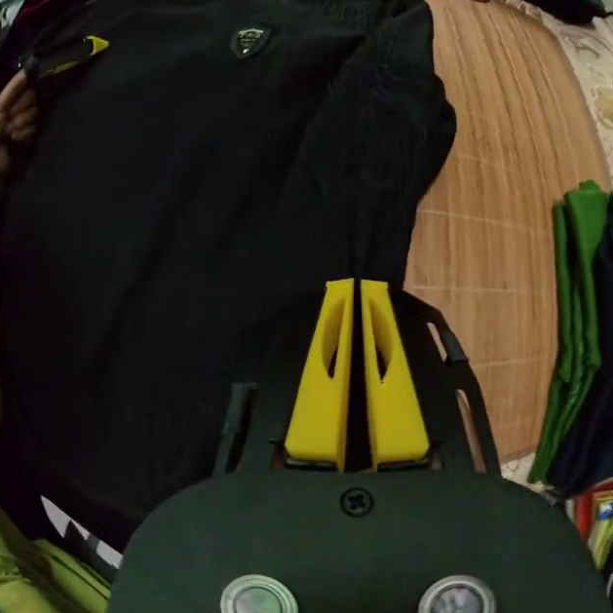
<question>What's the range from the camera to the surface at x=514, y=253?</question>
<answer>24.2 cm.</answer>
<question>Is the surface at x=224, y=227 less than 13 cm out from the lens?</question>
<answer>Nope.</answer>
<question>How far does the surface at x=516, y=362 lie from the point of view of this shot?</question>
<answer>24.2 cm or so.</answer>
<question>What's the camera depth reading for the surface at x=501, y=349?</question>
<answer>Around 24.1 cm.</answer>
<question>From the camera, how far is the surface at x=460, y=296?</question>
<answer>The camera is 24.0 cm from the surface at x=460, y=296.</answer>
<question>Please tell me the depth of the surface at x=556, y=309 as seen from the camera.</question>
<answer>Somewhere near 24.2 cm.</answer>
